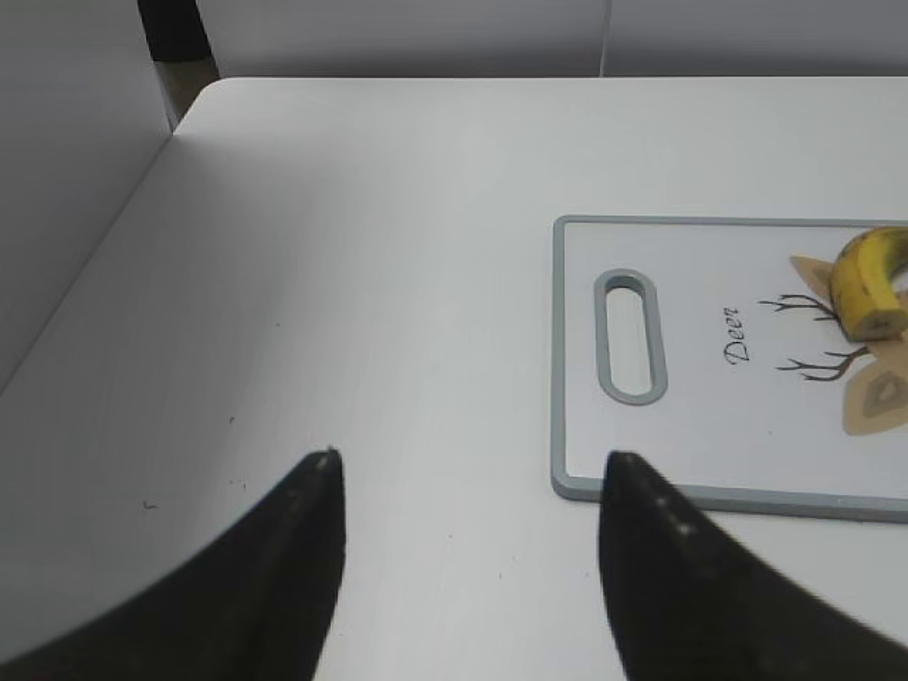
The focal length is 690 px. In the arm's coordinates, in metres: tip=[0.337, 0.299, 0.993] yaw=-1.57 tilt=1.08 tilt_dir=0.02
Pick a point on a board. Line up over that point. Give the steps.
Board: at (710, 412)
Where the gripper would land: below the image
Offset right in the image ≈ 0.135 m
Offset up in the image ≈ 0.172 m
Image right, in the arm's axes = (cos(yaw), sin(yaw)) = (cos(-1.57), sin(-1.57)) = (0.001, -1.000)
Image up, in the arm's axes = (-sin(yaw), cos(yaw)) = (1.000, 0.001)
Move = offset right × image right + offset up × image up = 0.135 × (0.001, -1.000) + 0.172 × (1.000, 0.001) = (0.172, -0.135) m
Goal = tip + move = (0.337, 0.299) + (0.172, -0.135) = (0.509, 0.164) m
Length of the move = √(0.172² + (-0.135)²) = 0.219 m
Lined up before the move (within 0.02 m)? 0.219 ≥ 0.02, so no
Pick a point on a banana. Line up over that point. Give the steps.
Banana: at (867, 281)
Where the gripper would land: below the image
Offset right in the image ≈ 0.235 m
Offset up in the image ≈ 0.242 m
Image right, in the arm's axes = (cos(yaw), sin(yaw)) = (cos(-1.57), sin(-1.57)) = (0.001, -1.000)
Image up, in the arm's axes = (-sin(yaw), cos(yaw)) = (1.000, 0.001)
Move = offset right × image right + offset up × image up = 0.235 × (0.001, -1.000) + 0.242 × (1.000, 0.001) = (0.242, -0.235) m
Goal = tip + move = (0.337, 0.299) + (0.242, -0.235) = (0.579, 0.064) m
Length of the move = √(0.242² + (-0.235)²) = 0.337 m
Lined up before the move (within 0.02 m)? 0.337 ≥ 0.02, so no
